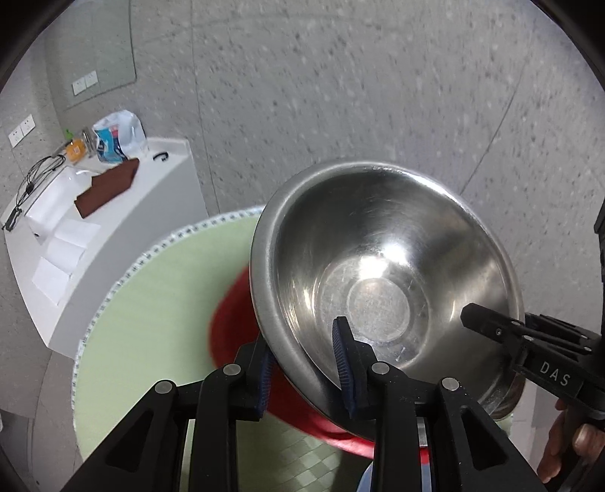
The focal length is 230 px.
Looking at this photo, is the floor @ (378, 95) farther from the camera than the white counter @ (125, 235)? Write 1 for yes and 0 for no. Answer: 0
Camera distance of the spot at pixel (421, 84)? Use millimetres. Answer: 229
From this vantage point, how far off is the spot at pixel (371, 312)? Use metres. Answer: 0.170
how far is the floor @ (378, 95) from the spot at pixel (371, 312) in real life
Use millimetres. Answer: 311
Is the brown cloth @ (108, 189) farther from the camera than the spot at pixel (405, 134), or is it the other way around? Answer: brown cloth @ (108, 189)
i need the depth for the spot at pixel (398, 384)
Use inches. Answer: 2.4
